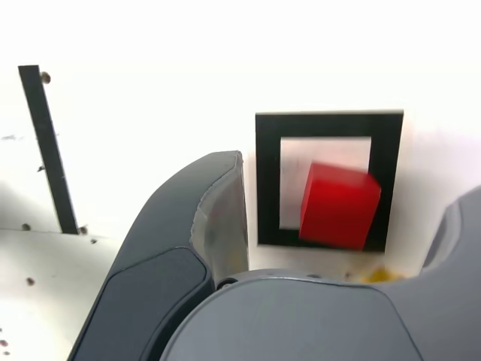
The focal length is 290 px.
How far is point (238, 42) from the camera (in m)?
0.20
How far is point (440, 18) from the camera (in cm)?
17.1
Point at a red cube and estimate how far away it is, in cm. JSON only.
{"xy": [341, 195], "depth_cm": 17.5}
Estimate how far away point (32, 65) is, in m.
0.23
